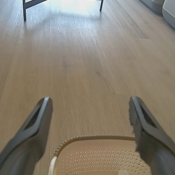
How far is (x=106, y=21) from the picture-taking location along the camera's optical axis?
5.018 ft

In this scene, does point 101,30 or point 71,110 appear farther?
point 101,30

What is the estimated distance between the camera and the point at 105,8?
175.2 cm

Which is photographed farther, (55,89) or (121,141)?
(55,89)

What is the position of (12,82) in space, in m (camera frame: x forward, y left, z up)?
(0.853, 0.330, 0.023)

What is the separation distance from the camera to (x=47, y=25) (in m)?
1.326

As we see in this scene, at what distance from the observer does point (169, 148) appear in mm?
74

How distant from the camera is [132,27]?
1516mm

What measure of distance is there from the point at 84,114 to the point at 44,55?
0.451 m

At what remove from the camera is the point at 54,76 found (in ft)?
3.025

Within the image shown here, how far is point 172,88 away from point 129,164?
0.551 metres

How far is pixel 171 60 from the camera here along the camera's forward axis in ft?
3.875

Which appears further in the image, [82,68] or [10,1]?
[10,1]

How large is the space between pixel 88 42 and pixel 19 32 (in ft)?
1.411

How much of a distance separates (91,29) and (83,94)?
2.265 feet

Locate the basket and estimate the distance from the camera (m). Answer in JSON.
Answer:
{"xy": [90, 156], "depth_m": 0.531}

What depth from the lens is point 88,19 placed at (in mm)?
1494

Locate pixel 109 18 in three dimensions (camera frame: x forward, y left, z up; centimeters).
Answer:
(158.2, -18.3, 58.1)
